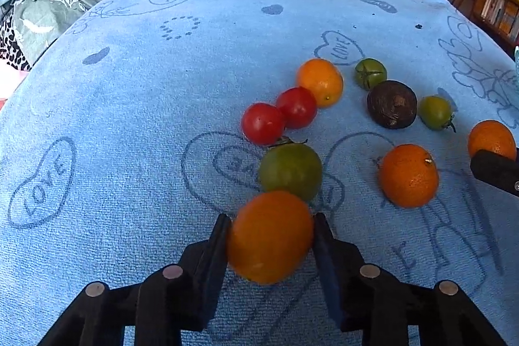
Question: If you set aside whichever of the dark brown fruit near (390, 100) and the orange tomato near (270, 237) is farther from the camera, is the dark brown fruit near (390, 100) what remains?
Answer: no

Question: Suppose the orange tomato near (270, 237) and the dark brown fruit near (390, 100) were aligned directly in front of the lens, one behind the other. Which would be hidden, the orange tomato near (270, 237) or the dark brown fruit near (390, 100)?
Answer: the dark brown fruit

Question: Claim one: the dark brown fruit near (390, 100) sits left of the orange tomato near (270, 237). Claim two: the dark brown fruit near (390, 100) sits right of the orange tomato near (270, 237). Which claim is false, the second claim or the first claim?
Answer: the first claim

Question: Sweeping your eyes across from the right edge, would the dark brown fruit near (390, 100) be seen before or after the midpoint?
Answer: before

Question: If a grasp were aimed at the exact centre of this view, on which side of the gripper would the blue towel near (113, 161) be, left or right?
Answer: left

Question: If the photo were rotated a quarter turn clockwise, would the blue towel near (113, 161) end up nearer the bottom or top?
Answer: top

